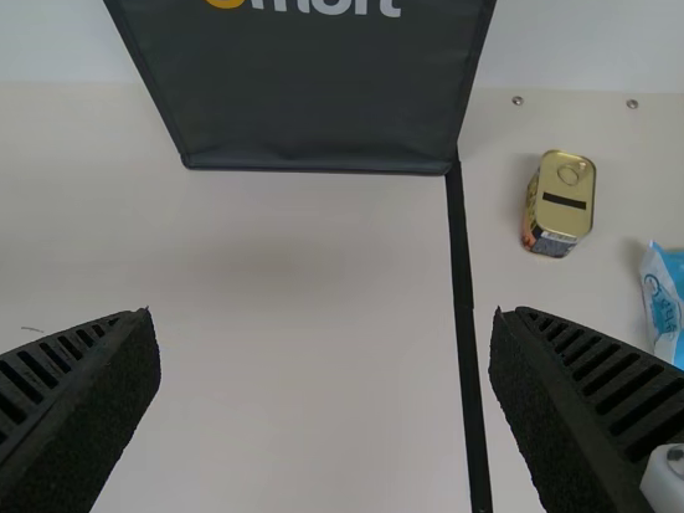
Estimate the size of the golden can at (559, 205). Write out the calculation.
Physical size ≈ 10.7 cm
Opposite edges: (553, 256), (566, 153)
Apparent size = √((566 - 553)² + (256 - 153)²) = 104 px
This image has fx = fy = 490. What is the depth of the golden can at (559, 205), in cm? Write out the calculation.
Distance = focal length · physical size / apparent size = 490 · 10.7 / 104 = 50.4 cm
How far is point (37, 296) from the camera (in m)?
0.470
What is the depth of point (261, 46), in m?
0.398
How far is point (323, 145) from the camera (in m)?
0.504
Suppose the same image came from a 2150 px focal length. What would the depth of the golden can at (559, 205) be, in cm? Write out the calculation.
Distance = focal length · physical size / apparent size = 2150 · 10.7 / 104 = 221.2 cm
